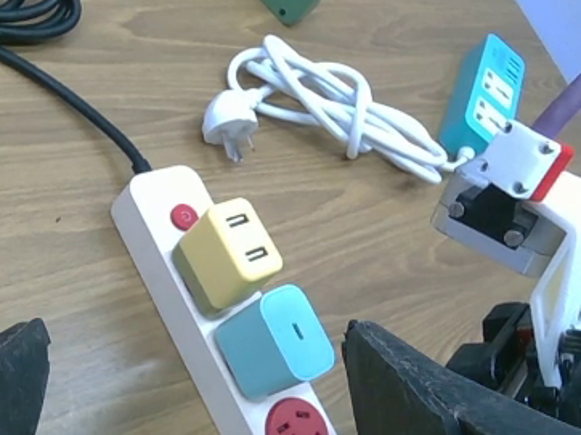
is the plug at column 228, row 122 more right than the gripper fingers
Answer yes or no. Yes.
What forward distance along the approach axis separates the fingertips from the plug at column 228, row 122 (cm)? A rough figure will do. 23 centimetres from the fingertips.
